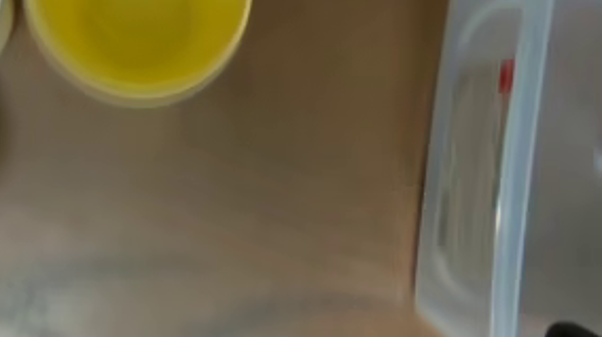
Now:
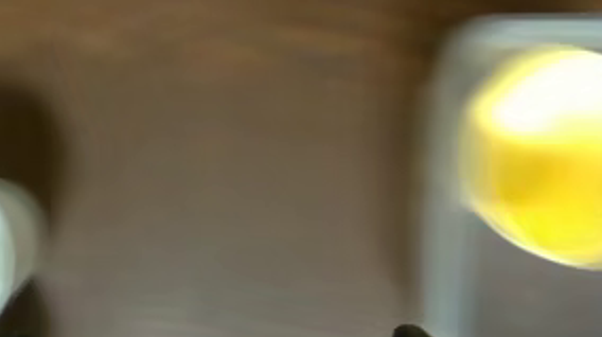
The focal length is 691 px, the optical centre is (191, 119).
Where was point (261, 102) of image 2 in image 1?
out of view
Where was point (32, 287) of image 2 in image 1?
out of view
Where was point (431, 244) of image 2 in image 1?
[431, 111]
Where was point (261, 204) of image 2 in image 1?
[267, 34]
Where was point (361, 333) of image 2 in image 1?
[344, 190]
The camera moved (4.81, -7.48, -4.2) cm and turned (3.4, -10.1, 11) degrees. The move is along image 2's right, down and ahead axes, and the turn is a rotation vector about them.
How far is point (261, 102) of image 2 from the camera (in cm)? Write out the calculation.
Same point in image 1: out of view, so can't triangulate
Depth by eye ≈ 35.4 cm
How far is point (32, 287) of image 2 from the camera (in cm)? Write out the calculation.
Same point in image 1: out of view, so can't triangulate
Depth by eye ≈ 36.0 cm
